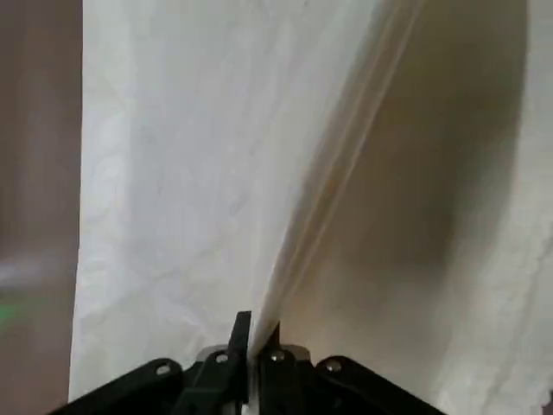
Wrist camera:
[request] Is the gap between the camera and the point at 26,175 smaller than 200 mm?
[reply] no
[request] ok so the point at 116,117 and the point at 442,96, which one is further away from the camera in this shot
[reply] the point at 116,117
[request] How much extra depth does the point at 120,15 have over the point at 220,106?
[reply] around 55 mm
